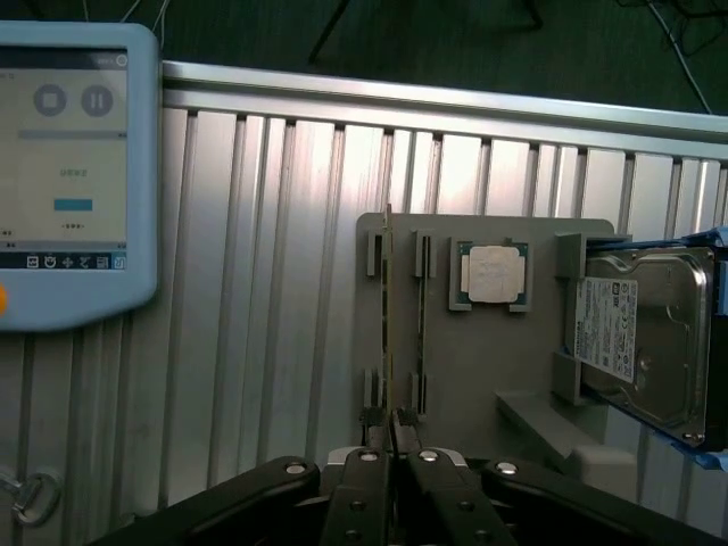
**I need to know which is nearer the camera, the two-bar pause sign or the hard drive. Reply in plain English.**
That would be the hard drive.

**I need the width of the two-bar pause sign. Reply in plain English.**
Roughly 2.4 cm.

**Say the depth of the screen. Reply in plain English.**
Its depth is about 32.9 cm.

